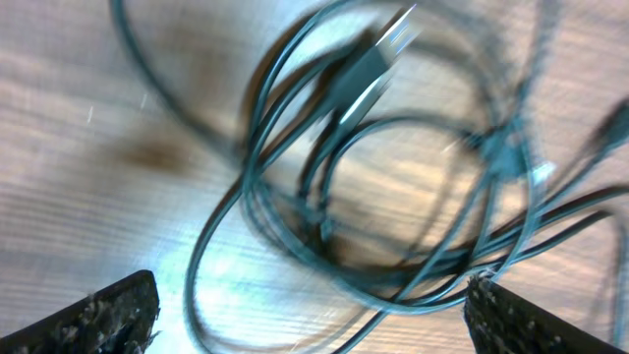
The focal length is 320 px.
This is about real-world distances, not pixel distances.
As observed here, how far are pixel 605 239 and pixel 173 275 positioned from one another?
0.253 m

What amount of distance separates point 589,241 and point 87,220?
0.271 meters

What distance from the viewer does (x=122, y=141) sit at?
4.81 inches

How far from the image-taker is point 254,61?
12.5 cm

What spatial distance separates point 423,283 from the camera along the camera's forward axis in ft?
0.577

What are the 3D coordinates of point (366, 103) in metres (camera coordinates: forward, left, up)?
(0.139, -0.022, 0.032)

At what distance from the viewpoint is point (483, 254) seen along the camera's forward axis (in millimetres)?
179

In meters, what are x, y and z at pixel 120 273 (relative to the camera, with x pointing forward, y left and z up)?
(0.137, 0.084, -0.041)

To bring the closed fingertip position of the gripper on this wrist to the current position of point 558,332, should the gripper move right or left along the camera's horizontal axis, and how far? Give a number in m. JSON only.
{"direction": "right", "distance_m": 0.048}

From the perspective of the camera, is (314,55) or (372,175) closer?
(314,55)

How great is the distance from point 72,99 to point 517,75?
190mm

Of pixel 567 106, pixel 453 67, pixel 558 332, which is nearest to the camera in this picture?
pixel 558 332

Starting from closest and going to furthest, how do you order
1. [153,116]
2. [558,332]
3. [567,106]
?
[558,332] → [153,116] → [567,106]

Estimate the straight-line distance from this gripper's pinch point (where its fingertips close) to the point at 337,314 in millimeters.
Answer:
84

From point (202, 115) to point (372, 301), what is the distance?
12.5 centimetres

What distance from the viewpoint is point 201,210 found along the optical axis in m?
0.137

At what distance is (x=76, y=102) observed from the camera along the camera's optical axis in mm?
115

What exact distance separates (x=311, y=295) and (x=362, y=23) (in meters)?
0.128

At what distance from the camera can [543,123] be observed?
164 mm

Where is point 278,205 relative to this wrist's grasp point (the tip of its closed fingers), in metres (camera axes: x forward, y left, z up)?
(0.048, 0.016, 0.021)

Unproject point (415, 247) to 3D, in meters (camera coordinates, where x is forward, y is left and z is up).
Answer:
(0.168, -0.052, -0.037)

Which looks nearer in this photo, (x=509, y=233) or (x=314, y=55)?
(x=314, y=55)

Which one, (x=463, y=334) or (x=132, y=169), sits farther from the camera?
(x=463, y=334)

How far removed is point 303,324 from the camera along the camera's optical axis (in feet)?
0.543

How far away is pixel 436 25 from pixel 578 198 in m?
0.135

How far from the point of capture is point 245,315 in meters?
0.156

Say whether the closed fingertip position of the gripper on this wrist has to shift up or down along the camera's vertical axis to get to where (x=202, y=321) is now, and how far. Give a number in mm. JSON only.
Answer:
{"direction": "down", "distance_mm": 35}
